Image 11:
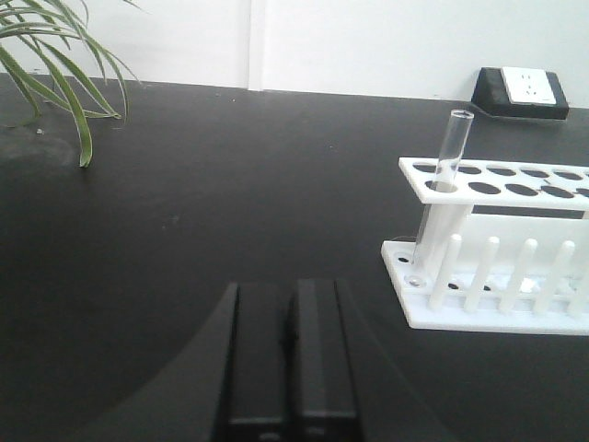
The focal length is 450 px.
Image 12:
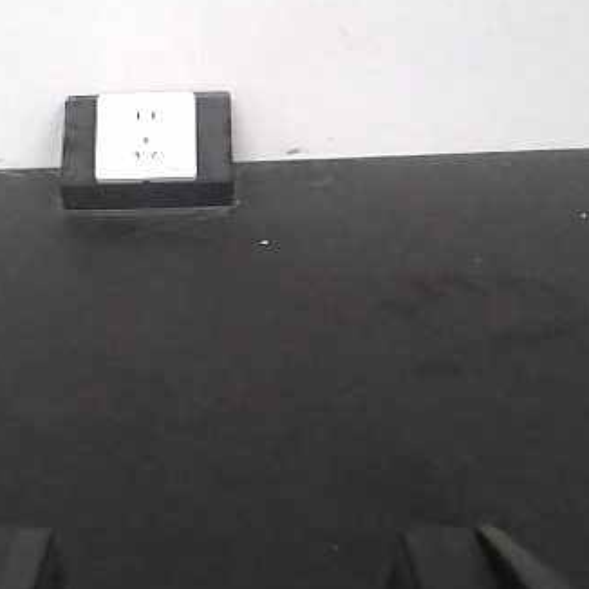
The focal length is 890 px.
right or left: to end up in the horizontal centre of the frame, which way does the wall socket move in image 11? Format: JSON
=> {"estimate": "left"}
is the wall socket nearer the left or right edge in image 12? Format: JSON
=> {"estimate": "left"}
